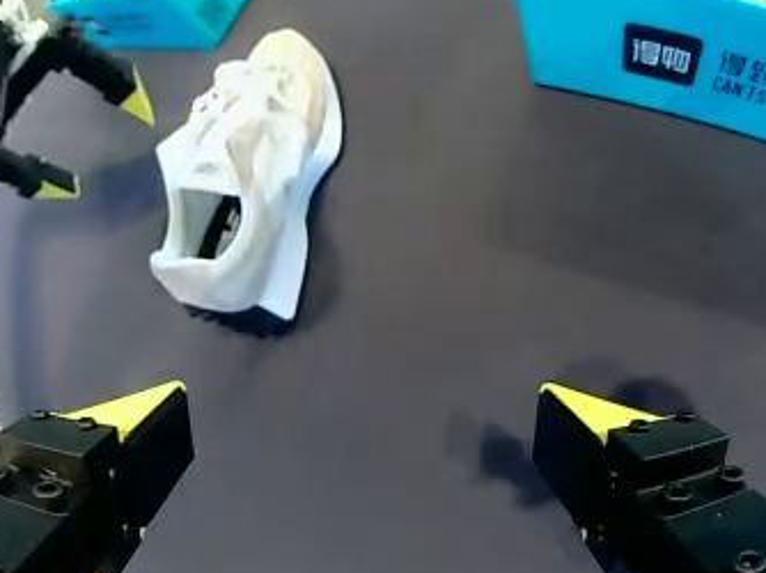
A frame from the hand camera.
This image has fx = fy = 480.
From the image, the width of the shoe located at (251,168) is estimated at 14.2 centimetres.
The range from the camera to the shoe located at (251,168) is 36.0 centimetres.
